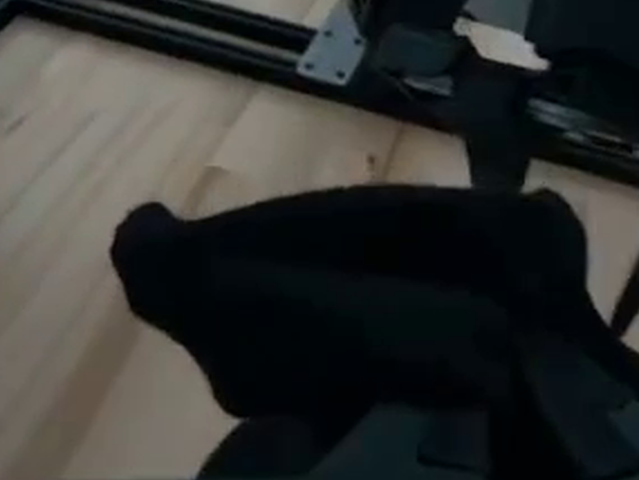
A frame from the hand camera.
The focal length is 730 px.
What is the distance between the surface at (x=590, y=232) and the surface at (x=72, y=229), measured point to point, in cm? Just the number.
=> 41.8
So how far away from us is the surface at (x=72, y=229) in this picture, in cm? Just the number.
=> 58.8
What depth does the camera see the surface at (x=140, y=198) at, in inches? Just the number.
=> 24.0
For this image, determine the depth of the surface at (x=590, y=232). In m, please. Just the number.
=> 0.600
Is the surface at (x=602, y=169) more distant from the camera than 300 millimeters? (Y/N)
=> Y
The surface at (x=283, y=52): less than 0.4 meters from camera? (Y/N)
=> N
